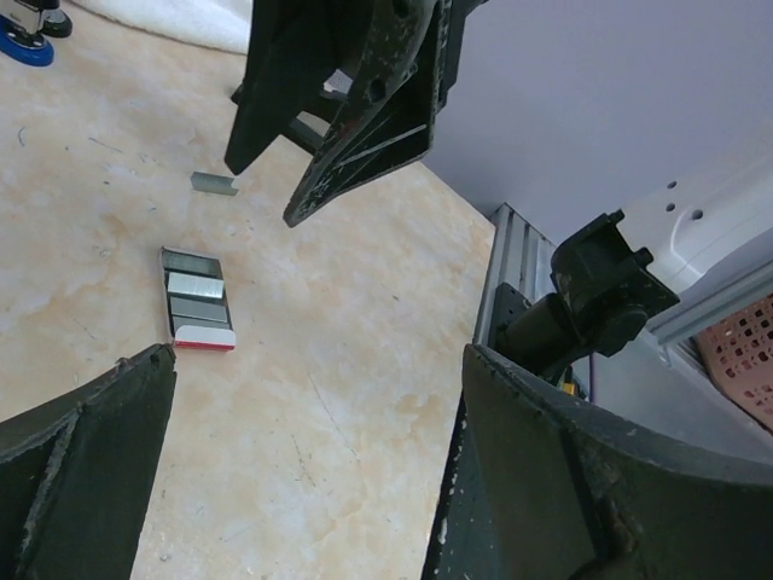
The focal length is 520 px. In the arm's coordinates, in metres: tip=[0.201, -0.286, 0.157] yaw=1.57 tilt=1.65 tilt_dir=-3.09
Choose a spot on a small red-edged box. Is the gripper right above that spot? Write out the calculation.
Small red-edged box: pixel (199, 320)
Where the gripper would land: (160, 531)
Error right in the picture ≈ -0.005 m, after correcting for the viewing angle (in raw pixels, the point is right of the landing spot)
Error up in the picture ≈ 0.121 m
Picture right, in the arm's axes = (cos(yaw), sin(yaw)) = (cos(1.57), sin(1.57)) = (0.001, 1.000)
Picture up, in the arm's axes = (-sin(yaw), cos(yaw)) = (-1.000, 0.001)
Move = error right × picture right + error up × picture up = -0.005 × (0.001, 1.000) + 0.121 × (-1.000, 0.001) = (-0.121, -0.005) m
New position = tip + move = (0.201, -0.286) + (-0.121, -0.005) = (0.080, -0.291) m
Distance to move = √((-0.121)² + (-0.005)²) = 0.121 m
Lined up (within 0.02 m)? 0.121 ≥ 0.02, so no
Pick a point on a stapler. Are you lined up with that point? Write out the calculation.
Stapler: pixel (21, 27)
Where the gripper would land: (160, 531)
Error right in the picture ≈ -0.182 m
Error up in the picture ≈ 0.302 m
Picture right, in the arm's axes = (cos(yaw), sin(yaw)) = (cos(1.57), sin(1.57)) = (0.001, 1.000)
Picture up, in the arm's axes = (-sin(yaw), cos(yaw)) = (-1.000, 0.001)
Move = error right × picture right + error up × picture up = -0.182 × (0.001, 1.000) + 0.302 × (-1.000, 0.001) = (-0.302, -0.182) m
New position = tip + move = (0.201, -0.286) + (-0.302, -0.182) = (-0.101, -0.468) m
Distance to move = √((-0.302)² + (-0.182)²) = 0.353 m
Lined up (within 0.02 m)? 0.353 ≥ 0.02, so no
